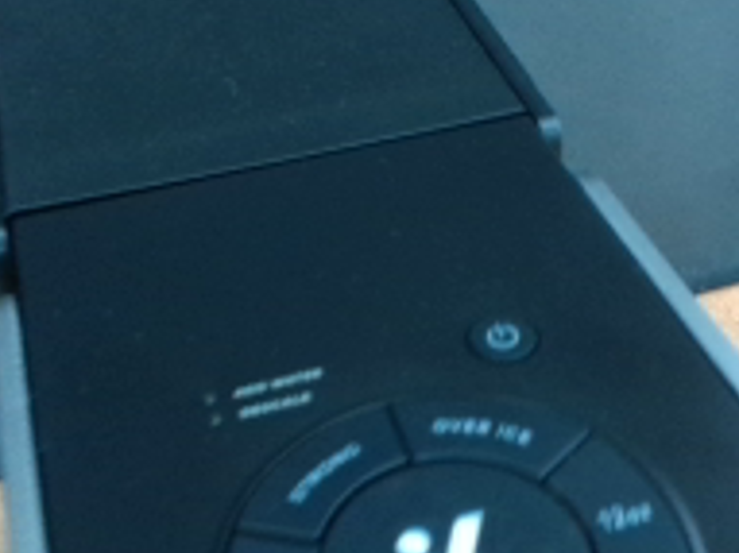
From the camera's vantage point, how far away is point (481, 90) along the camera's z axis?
0.263 meters

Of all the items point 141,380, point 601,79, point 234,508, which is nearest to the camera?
point 234,508

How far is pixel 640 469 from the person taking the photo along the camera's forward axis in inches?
7.05

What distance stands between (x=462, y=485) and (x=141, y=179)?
0.103 metres

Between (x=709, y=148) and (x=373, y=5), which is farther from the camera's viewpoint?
(x=709, y=148)

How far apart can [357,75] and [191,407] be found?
0.104 m

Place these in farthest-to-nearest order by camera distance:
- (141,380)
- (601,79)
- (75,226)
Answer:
(601,79) > (75,226) > (141,380)

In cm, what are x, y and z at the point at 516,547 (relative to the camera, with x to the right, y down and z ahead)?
(2.1, 3.9, 16.9)

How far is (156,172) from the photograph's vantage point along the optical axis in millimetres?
246

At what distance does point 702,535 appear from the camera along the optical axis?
169mm

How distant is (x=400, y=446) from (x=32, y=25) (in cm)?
16.3

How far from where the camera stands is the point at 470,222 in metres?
0.228

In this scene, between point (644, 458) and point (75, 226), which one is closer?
point (644, 458)

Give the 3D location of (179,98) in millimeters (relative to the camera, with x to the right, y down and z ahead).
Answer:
(-42, -39, 266)

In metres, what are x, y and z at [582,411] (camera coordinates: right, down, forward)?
(0.034, 0.022, 0.189)

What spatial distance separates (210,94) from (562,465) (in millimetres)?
129

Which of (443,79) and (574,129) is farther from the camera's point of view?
(574,129)

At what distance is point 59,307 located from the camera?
0.215m

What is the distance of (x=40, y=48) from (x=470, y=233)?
12.1 cm

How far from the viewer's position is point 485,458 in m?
0.181

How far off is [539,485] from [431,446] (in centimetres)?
1.8

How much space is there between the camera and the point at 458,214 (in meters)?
0.230

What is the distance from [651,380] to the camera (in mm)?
194
